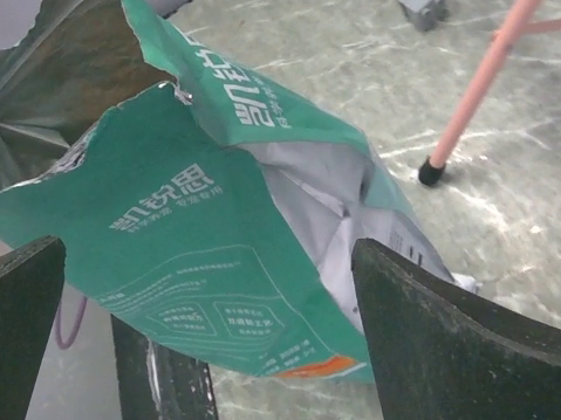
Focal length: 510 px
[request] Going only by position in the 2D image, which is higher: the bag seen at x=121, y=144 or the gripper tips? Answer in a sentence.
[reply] In the 2D image, the bag seen at x=121, y=144 appears higher than the gripper tips.
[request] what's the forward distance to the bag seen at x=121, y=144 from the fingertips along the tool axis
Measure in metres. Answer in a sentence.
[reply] Projected onto the approach axis, the distance from the fingertips to the bag seen at x=121, y=144 comes to 0.028 m.
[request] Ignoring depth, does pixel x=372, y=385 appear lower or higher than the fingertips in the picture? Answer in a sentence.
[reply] Pixel x=372, y=385 is lower in the picture.
